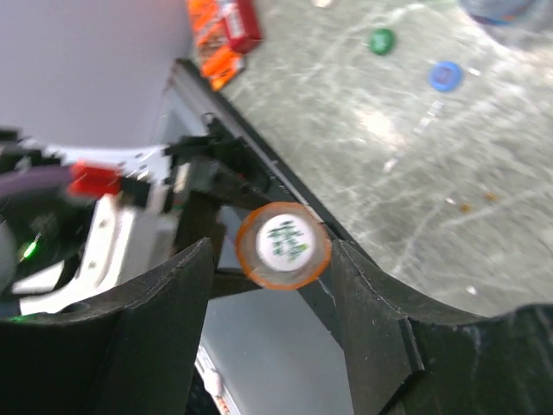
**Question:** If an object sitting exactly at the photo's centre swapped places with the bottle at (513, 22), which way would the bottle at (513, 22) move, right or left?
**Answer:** Left.

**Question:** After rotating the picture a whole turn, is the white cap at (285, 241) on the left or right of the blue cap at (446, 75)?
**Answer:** Left.

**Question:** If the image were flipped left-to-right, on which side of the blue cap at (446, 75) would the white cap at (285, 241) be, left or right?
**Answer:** Right.

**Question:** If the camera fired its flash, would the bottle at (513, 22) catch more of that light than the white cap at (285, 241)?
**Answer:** No.

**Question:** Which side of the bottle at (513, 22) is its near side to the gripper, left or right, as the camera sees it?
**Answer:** Left.

